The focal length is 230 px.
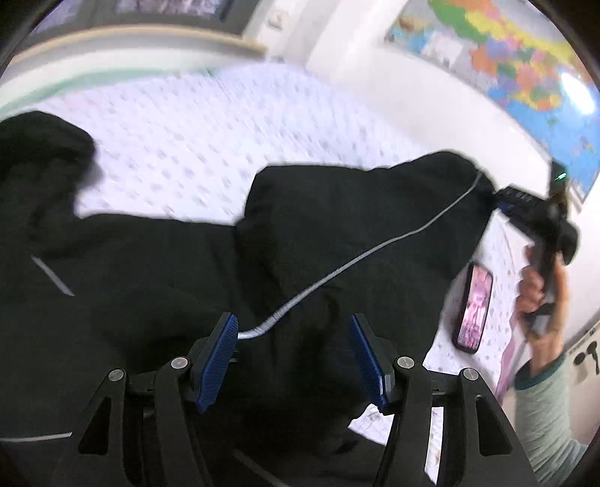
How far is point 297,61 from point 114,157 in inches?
27.31

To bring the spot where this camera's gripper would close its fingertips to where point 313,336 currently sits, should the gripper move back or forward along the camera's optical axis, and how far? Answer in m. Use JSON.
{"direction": "forward", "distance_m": 0.031}

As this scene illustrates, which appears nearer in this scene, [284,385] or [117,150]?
[284,385]

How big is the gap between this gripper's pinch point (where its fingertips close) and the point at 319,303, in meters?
0.047

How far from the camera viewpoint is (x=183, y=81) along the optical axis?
42.9cm

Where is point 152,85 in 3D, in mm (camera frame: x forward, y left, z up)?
(380, 353, 420)

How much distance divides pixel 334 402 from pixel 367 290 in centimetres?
9.2

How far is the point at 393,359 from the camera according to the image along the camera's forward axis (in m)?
0.079

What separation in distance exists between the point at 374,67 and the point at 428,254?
0.750 meters

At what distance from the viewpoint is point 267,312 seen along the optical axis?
17.3 cm

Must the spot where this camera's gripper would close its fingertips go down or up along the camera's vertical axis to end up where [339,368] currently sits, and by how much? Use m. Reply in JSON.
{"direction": "down", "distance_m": 0.044}

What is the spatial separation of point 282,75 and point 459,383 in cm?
72.7

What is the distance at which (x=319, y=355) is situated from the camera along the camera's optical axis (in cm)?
15.4

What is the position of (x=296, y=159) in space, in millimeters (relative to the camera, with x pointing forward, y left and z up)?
(373, -3, 163)

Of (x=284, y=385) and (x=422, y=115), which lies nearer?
(x=284, y=385)

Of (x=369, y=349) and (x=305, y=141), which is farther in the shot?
(x=305, y=141)

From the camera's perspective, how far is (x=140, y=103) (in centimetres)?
33.6

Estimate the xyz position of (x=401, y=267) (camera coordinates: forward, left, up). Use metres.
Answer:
(0.194, -0.096, -0.011)

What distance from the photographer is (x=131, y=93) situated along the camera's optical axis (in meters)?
0.341

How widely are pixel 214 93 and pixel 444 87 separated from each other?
2.204ft

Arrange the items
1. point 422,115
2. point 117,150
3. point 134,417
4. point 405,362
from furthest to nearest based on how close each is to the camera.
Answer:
point 422,115 → point 117,150 → point 405,362 → point 134,417

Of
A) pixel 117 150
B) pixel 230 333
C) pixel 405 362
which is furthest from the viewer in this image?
pixel 117 150

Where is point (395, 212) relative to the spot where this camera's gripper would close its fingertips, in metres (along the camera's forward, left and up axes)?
(0.090, -0.103, 0.078)

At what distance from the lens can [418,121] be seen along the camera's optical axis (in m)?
0.572

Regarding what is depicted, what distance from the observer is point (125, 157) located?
0.253 metres

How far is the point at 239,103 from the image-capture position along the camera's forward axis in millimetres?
426

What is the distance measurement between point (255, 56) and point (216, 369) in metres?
0.965
